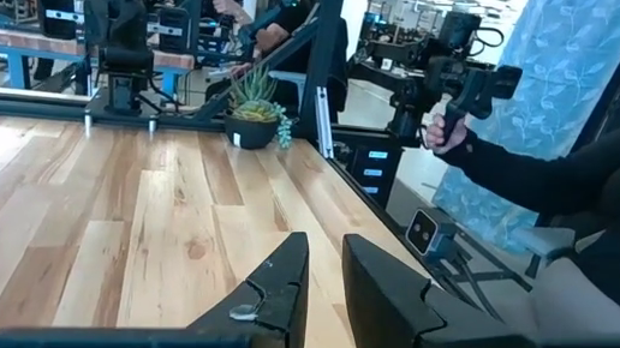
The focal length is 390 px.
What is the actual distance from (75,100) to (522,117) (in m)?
2.024

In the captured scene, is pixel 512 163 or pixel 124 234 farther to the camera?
pixel 512 163

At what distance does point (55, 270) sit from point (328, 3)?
0.631 m

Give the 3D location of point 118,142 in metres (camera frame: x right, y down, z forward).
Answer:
(-0.314, -0.052, 0.625)

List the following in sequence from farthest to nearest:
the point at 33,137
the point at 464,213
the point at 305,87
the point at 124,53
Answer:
1. the point at 464,213
2. the point at 305,87
3. the point at 124,53
4. the point at 33,137

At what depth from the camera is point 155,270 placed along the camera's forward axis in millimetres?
348

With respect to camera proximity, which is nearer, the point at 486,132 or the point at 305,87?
the point at 305,87

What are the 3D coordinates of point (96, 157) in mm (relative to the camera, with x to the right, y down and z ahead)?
(-312, -24, 555)

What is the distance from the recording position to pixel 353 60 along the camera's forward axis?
1.055 m

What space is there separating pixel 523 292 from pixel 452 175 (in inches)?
70.16

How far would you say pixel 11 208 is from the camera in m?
0.397

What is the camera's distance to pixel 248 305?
0.066 metres

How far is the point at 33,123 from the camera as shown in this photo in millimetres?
636

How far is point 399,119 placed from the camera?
906mm

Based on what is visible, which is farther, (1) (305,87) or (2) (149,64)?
(1) (305,87)

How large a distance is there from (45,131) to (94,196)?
0.830ft

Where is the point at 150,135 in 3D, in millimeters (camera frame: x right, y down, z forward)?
(-283, -69, 682)

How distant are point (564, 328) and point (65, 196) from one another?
751 millimetres

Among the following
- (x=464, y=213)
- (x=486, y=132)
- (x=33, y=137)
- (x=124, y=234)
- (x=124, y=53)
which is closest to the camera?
(x=124, y=234)

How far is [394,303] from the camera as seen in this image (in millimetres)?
68

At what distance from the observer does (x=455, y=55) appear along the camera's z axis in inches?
31.13

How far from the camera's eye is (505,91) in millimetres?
703

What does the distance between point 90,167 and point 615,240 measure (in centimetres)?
77.9
